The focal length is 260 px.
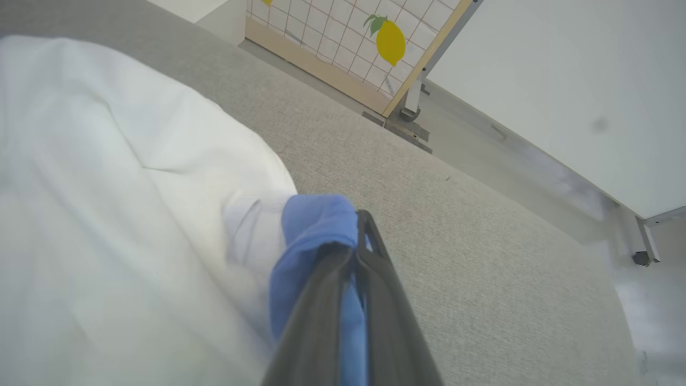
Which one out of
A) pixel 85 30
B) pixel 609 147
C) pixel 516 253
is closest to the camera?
pixel 85 30

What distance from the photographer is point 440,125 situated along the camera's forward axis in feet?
2.926

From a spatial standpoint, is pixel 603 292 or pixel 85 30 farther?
pixel 603 292

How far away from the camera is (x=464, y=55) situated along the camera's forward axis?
0.727 m

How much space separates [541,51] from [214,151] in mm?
832

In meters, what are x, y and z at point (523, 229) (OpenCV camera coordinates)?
(0.192, 0.040, 0.284)

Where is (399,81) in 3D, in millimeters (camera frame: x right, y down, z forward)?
(148, -299, 713)

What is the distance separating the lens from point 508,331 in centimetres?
21.0

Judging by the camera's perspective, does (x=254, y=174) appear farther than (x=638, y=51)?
No

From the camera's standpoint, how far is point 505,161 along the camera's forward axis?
0.956 meters

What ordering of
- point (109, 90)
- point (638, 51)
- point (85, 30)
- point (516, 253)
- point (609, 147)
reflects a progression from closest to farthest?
point (109, 90)
point (85, 30)
point (516, 253)
point (638, 51)
point (609, 147)

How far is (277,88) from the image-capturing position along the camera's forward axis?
0.238m

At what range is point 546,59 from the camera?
66.5cm

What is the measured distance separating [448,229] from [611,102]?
2.710 ft

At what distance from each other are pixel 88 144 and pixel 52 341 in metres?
0.090

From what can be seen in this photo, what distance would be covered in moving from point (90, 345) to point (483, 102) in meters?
0.956

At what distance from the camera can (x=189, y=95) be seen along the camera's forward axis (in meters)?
0.146

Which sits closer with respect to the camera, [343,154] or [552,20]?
[343,154]

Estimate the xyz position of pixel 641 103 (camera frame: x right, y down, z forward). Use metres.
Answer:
(0.785, -0.238, 0.664)

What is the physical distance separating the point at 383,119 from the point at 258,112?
0.650 meters

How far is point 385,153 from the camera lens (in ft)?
0.830

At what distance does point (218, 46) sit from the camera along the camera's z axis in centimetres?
23.5

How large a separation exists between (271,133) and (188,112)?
70mm
